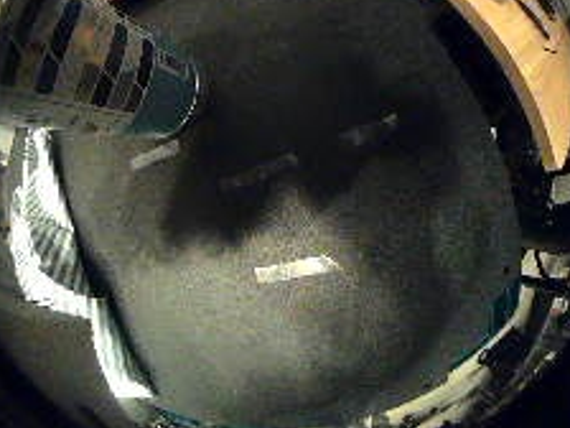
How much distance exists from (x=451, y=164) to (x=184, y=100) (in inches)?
7.03

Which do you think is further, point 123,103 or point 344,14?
point 344,14

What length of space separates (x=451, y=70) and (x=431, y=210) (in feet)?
0.35

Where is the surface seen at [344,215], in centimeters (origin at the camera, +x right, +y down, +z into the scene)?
(3.4, 0.2, 11.1)

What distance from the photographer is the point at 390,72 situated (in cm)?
9.4

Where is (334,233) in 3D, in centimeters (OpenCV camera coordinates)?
(2.8, 1.2, 11.3)

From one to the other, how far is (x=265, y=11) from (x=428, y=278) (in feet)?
0.77

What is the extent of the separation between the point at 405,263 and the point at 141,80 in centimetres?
17.8

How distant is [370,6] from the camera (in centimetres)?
8.4

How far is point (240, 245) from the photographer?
12.1 cm

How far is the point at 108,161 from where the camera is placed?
128mm

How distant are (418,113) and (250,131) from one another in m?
0.11

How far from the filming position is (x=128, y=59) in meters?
0.05

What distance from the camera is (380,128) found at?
10.1cm

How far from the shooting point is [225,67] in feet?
0.35

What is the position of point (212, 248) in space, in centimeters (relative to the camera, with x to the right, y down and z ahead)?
(-4.5, 2.4, 12.3)

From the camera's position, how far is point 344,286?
11.7 cm

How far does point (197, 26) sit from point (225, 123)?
10.7 centimetres

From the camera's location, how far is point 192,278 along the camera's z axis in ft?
0.42

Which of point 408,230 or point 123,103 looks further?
point 408,230
